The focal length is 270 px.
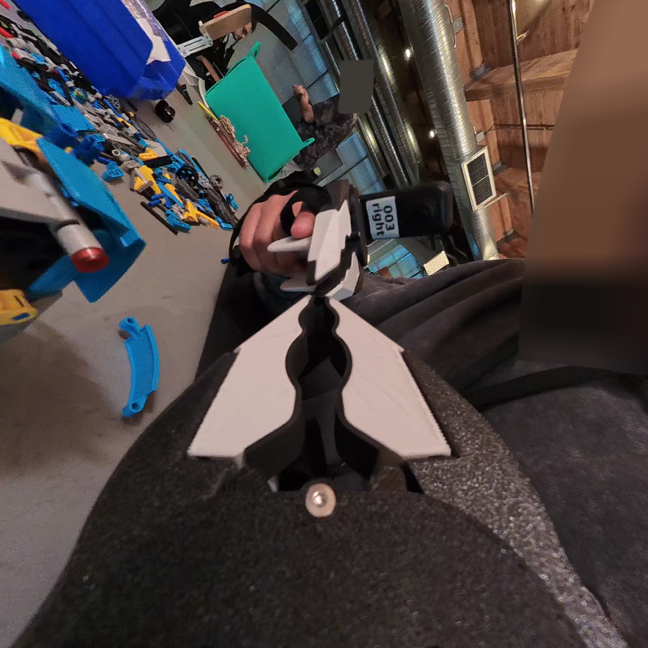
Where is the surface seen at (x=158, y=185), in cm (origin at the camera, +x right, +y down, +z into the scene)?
(-21.9, -18.4, 36.0)

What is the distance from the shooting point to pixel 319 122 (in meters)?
2.461

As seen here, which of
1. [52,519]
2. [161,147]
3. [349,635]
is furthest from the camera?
[161,147]

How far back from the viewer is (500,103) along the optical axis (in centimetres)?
338.8

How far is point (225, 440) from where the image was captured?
0.066 metres

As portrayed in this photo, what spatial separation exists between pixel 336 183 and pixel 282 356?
0.168m

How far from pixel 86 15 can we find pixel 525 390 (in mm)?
618

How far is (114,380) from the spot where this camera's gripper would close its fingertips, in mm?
146

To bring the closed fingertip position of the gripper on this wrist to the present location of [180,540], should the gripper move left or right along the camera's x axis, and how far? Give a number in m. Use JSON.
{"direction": "left", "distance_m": 0.024}

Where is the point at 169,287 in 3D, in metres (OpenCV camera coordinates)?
(-0.156, -0.037, 0.274)

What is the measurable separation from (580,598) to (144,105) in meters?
0.723

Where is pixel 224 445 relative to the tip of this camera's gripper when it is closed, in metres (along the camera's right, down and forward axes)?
(-0.024, 0.044, -0.088)

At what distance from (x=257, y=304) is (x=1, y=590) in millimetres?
330

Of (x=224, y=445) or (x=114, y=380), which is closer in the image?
(x=224, y=445)

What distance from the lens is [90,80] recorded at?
1.178ft

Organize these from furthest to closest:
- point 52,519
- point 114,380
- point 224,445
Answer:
point 114,380 > point 52,519 > point 224,445

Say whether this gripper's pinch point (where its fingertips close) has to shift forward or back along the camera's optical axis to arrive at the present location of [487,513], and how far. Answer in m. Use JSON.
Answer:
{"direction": "back", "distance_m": 0.099}

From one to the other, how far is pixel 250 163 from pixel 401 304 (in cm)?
129.5

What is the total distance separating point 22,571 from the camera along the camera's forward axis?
105mm

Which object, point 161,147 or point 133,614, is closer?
point 133,614

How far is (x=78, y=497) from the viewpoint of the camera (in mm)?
130

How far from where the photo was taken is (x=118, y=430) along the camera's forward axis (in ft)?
0.529

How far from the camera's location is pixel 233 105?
3.811 ft

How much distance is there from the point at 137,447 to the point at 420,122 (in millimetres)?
6175

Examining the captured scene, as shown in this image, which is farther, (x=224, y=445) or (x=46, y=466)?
(x=46, y=466)

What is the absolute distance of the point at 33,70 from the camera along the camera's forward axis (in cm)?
27.2

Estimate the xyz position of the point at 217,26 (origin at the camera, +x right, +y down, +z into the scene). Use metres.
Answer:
(-0.454, -1.272, 1.162)
